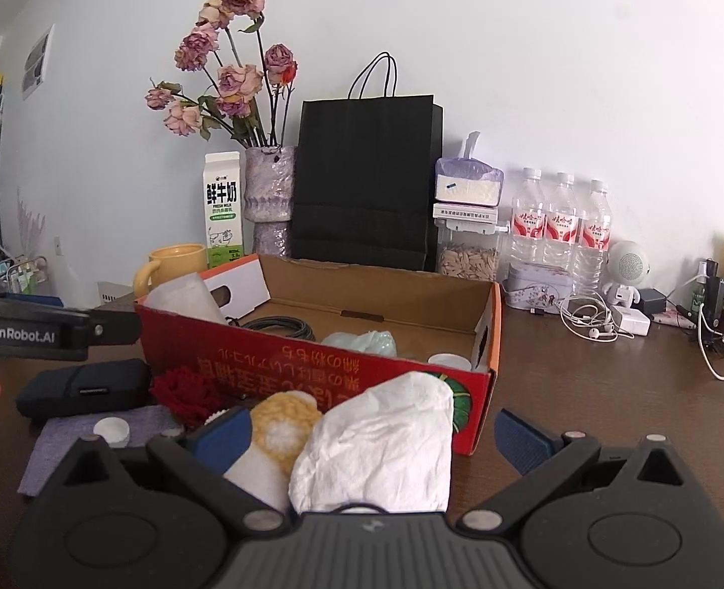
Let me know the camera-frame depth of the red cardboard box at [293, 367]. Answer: Somewhere near 264mm.
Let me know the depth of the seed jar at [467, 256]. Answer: Somewhere near 576mm.
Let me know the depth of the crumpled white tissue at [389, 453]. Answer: Somewhere near 167mm.
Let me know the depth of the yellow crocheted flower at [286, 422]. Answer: Somewhere near 189mm.
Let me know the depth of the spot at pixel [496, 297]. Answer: Somewhere near 358mm.
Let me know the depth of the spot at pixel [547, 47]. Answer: Somewhere near 519mm.
